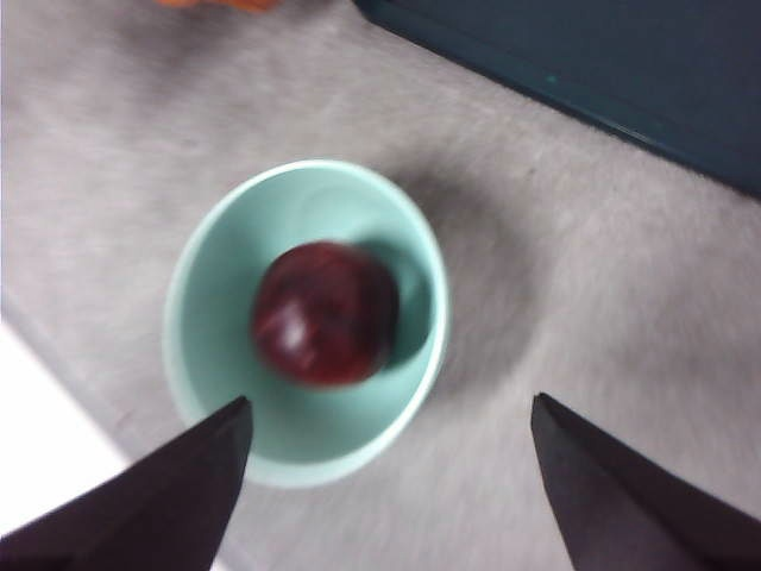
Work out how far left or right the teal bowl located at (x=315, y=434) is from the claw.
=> left: 3.1 centimetres
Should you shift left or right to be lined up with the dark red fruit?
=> left
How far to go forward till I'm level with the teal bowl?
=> about 7.5 centimetres
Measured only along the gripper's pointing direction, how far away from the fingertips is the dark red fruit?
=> about 7.9 centimetres
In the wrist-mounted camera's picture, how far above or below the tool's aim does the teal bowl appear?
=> down: 6.3 centimetres
